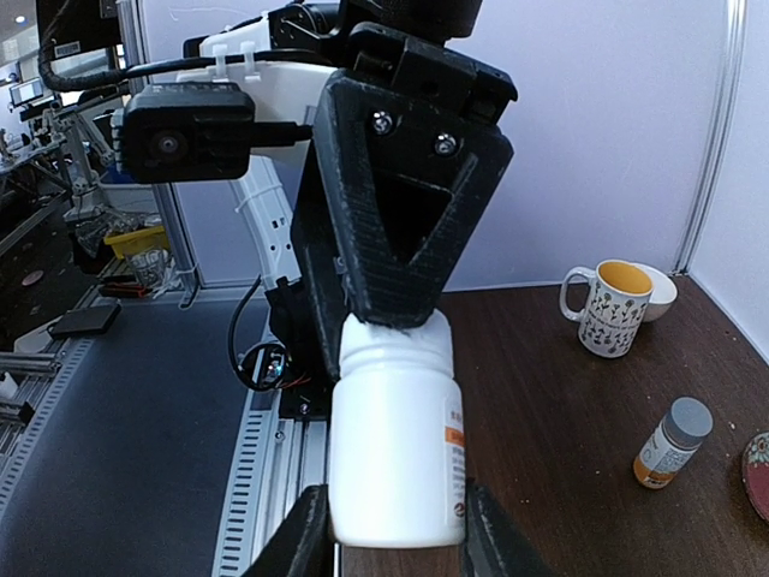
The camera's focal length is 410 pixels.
1. Suppose the lens is sharp at the distance of the mug. Is the white bottle at [397, 475] blurry from being behind the focus or in front of the focus?
in front of the focus
2. Suppose the white bottle at [397, 475] were placed in the mug's spot. Would it appear smaller in the camera image than it does now?
yes
3. Which way would a fan aimed from the white bottle at [397, 475] at the mug push the air, right or left as seen by the camera?
right
4. Suppose a tracker confused the two and placed the mug at the white bottle at [397, 475]'s location. In the image, is its error toward the left or right?
left
